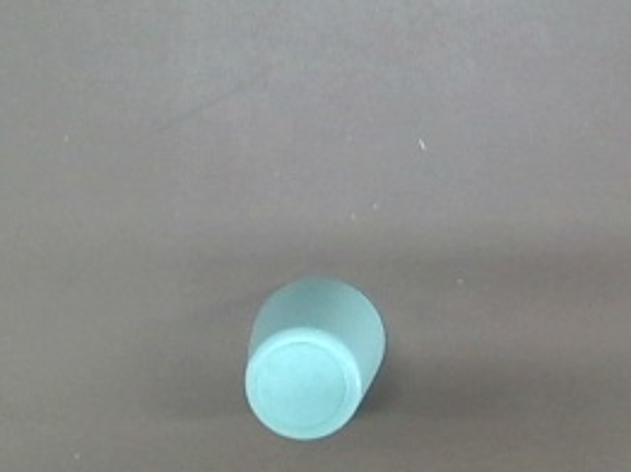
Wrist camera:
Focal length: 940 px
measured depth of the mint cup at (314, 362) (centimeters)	45
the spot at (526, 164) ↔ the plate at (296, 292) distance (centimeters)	Can't see any plate
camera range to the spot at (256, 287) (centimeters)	53
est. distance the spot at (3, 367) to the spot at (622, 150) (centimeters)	37
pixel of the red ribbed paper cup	Not in frame
